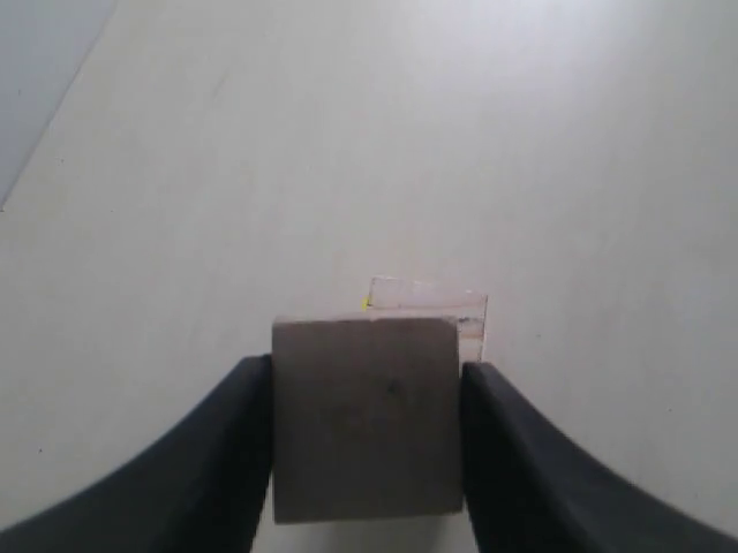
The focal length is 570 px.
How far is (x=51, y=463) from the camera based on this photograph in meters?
0.40

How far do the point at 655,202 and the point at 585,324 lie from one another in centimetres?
12.1

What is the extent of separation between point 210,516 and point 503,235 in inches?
15.69

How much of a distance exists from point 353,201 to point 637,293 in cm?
22.9

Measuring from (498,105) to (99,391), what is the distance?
15.55 inches

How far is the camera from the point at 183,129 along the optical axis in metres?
0.51

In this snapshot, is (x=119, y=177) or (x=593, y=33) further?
(x=593, y=33)

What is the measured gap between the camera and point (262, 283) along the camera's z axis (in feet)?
1.46

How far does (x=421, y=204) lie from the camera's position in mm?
465

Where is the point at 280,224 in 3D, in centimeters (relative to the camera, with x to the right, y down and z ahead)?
(-7.1, -2.2, 46.4)

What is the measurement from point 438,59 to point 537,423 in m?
0.48

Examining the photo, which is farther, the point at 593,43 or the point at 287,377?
the point at 593,43

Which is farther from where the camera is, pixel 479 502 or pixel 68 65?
pixel 68 65

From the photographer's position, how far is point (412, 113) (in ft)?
1.64

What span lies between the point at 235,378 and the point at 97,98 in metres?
0.50

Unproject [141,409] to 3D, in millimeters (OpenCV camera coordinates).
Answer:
(-162, 114, 411)

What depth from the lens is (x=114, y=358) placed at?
0.43 m

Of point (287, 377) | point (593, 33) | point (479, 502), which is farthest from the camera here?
point (593, 33)

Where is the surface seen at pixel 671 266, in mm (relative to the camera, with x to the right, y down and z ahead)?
(231, 12, 435)

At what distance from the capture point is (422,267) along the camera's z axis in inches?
17.46

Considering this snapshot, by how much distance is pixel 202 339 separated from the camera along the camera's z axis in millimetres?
429

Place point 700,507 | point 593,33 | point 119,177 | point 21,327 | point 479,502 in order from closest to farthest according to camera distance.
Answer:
point 479,502, point 700,507, point 21,327, point 119,177, point 593,33

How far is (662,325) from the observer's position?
1.368 ft
